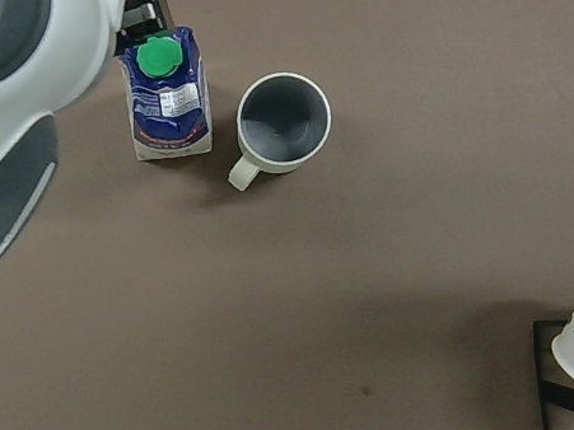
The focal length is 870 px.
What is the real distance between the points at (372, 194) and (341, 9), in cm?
18.8
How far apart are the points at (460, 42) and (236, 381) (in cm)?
40.2
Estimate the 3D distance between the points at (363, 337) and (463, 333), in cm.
9.7
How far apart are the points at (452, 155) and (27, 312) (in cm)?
44.1
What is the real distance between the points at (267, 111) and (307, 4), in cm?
11.8
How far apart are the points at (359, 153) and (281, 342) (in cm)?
20.0
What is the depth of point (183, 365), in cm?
83.9
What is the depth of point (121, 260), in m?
0.850
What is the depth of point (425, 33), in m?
0.873
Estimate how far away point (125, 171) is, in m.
0.854
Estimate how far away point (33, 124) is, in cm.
35.4
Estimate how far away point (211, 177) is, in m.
0.855
